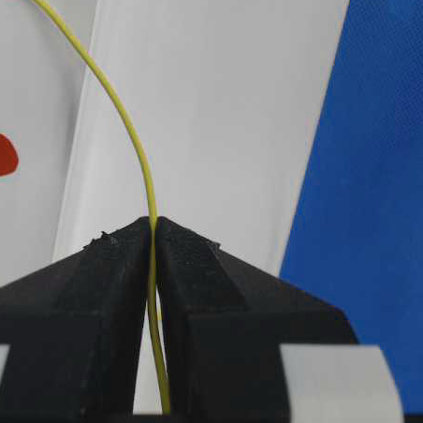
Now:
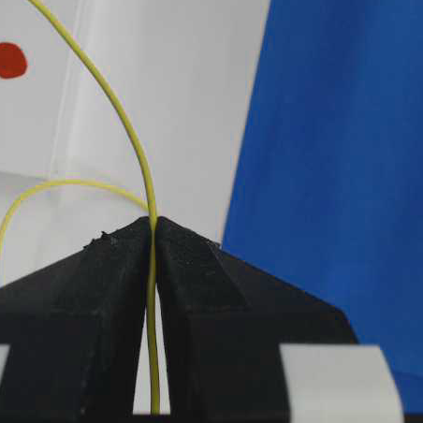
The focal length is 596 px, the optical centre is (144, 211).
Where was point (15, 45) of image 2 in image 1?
[2, 135]
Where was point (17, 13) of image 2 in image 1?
[3, 95]
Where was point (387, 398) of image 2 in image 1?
on the gripper
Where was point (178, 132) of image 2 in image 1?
[208, 228]
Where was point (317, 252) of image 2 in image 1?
hidden
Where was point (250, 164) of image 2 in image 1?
[296, 261]
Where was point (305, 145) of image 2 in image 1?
[365, 238]
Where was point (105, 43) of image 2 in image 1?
[118, 121]
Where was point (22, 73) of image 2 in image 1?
[12, 170]
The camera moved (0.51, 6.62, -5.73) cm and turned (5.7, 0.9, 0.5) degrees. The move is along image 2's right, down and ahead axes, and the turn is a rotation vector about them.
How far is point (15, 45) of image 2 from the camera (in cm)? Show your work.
Same point in image 1: (2, 135)
Lens distortion: small
With the camera's turn undone = (2, 135) rotated by (-5.7, -0.9, -0.5) degrees = (-7, 196)
Shift in y = 196 - 45 = 151 px
Pixels from centre = 196 - 211 = -15 px
Depth = (focal length * move down - pixels from centre * move ahead) / shift = (596 * 6.62 - (-15) * (-5.73)) / 151 = (3945.52 - 85.95) / 151 = 3859.57 / 151 = 25.6 cm
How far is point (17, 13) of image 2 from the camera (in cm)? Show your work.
Same point in image 1: (3, 95)
Lens distortion: small
With the camera's turn undone = (3, 95) rotated by (-5.7, -0.9, -0.5) degrees = (-6, 156)
Shift in y = 156 - 13 = 143 px
Pixels from centre = 156 - 211 = -55 px
Depth = (focal length * move down - pixels from centre * move ahead) / shift = (596 * 6.62 - (-55) * (-5.73)) / 143 = (3945.52 - 315.15) / 143 = 3630.37 / 143 = 25.4 cm
